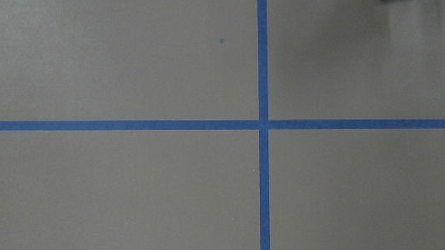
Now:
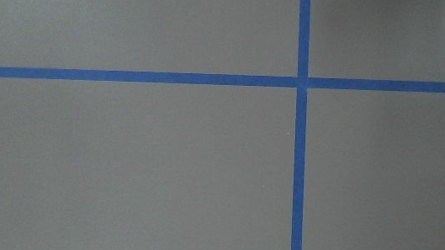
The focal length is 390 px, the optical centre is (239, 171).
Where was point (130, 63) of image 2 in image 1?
[109, 113]
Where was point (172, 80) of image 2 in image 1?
[148, 127]
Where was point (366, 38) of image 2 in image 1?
[318, 84]
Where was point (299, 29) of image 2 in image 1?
[259, 78]
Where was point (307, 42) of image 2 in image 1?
[266, 89]
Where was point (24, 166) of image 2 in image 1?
[14, 210]
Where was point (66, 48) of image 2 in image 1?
[51, 102]
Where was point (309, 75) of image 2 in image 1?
[270, 118]
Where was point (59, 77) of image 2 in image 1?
[45, 129]
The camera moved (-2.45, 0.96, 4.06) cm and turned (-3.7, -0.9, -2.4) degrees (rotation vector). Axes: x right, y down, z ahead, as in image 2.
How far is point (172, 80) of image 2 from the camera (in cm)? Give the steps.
Same point in image 1: (148, 127)
Lens distortion: small
Corrected for the turn = (148, 127) rotated by (3.7, 0.9, 2.4) degrees = (156, 98)
Disparity in y = 98 - 80 = 18 px
Pixels from centre = 98 - 171 = -73 px
Depth = (focal length * move down - pixels from centre * move ahead) / disparity = (390 * 0.96 - (-73) * 4.06) / 18 = (374.4 - (-296.38)) / 18 = 670.78 / 18 = 37.3 cm
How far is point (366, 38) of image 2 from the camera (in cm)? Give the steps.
Same point in image 1: (318, 84)
Lens distortion: small
Corrected for the turn = (318, 84) rotated by (3.7, 0.9, 2.4) degrees = (330, 60)
Disparity in x = 330 - 366 = -36 px
Pixels from centre = 330 - 239 = 91 px
Depth = (focal length * move right - pixels from centre * move ahead) / disparity = (390 * (-2.45) - 91 * 4.06) / (-36) = (-955.5 - 369.46) / (-36) = -1324.96 / (-36) = 36.8 cm
